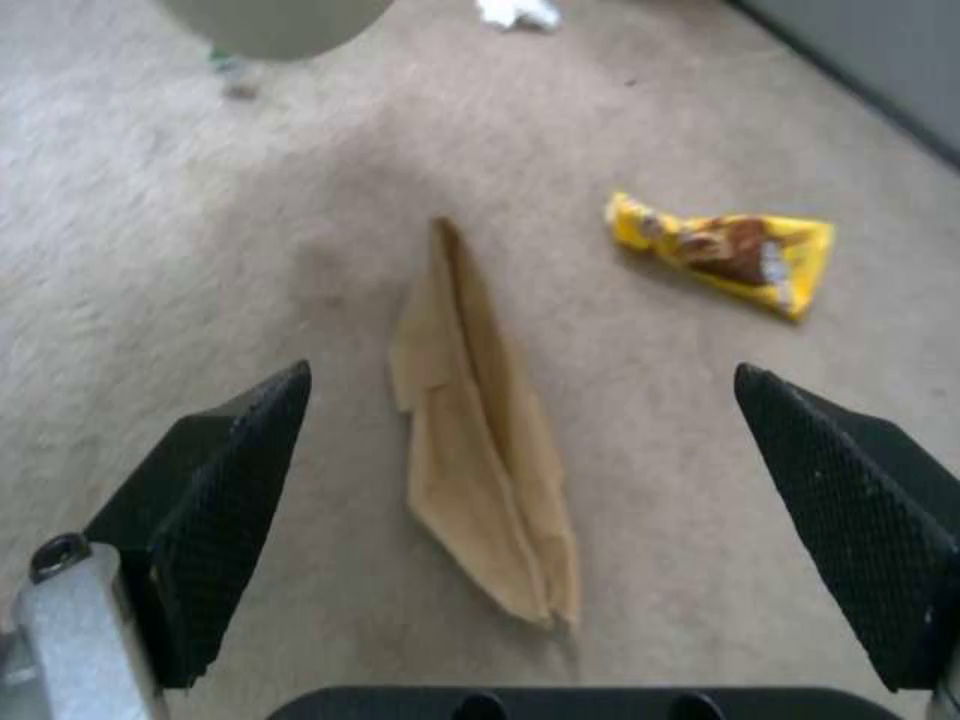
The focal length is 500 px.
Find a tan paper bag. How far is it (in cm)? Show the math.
Location: (484, 441)
Endpoints: (409, 441), (546, 416)
Span in the image = √((546 − 409)² + (441 − 416)²) = 139 px
Actual span ≈ 8.6 cm
Distance from the camera = focal length × actual span ÷ span in the image = 500 × 8.6 ÷ 139 = 30.9 cm
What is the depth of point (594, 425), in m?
0.33
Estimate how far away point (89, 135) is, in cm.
38.8
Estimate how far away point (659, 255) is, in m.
0.45
